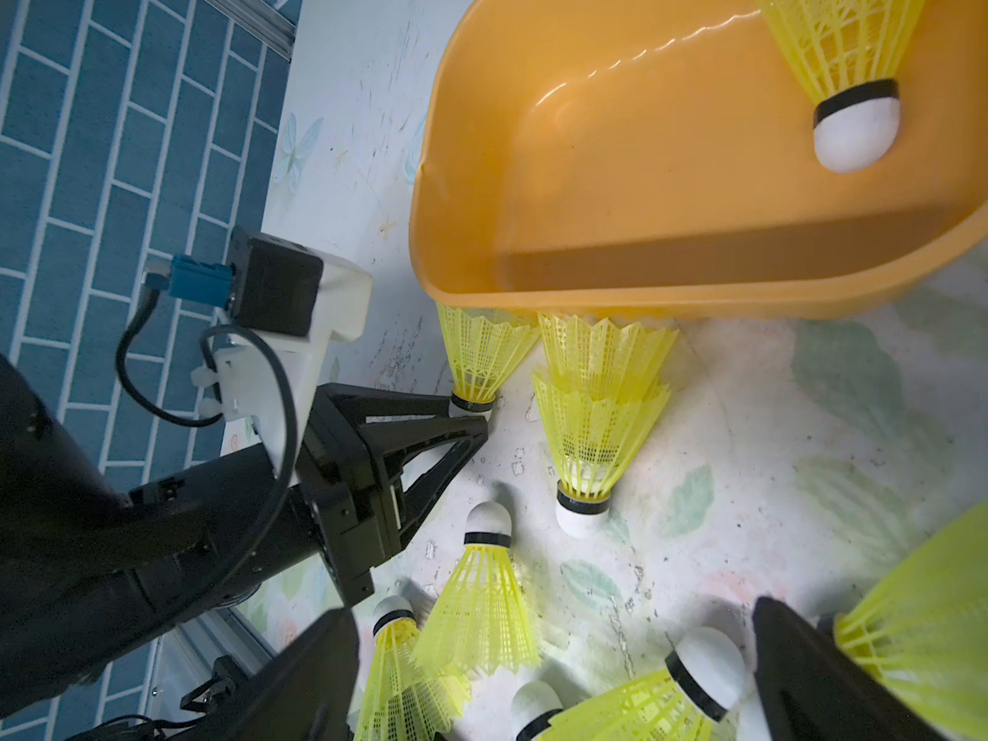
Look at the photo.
Distance, please: fingertips to the neon shuttlecock near (x=411, y=706). I need it in centimetres.
21.6 centimetres.
Distance, please: fingertips to the yellow-green shuttlecock near (x=971, y=634). I need it in centimetres.
12.8 centimetres.
